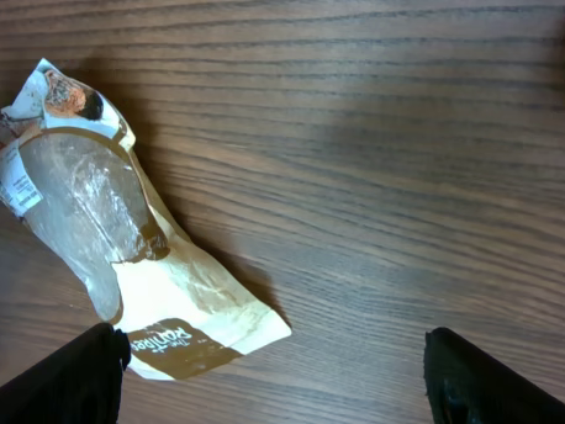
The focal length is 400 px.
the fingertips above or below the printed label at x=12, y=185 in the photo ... Below.
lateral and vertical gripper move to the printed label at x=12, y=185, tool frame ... Left: 0.164 m, down: 0.020 m.
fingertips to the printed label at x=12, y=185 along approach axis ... 0.150 m.
